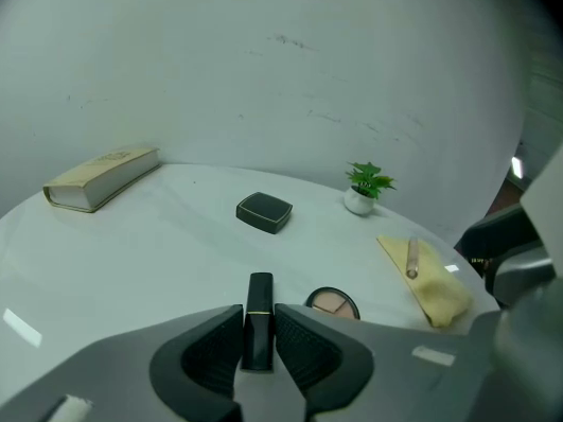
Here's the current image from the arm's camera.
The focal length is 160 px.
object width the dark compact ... 7 centimetres
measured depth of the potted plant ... 27 centimetres
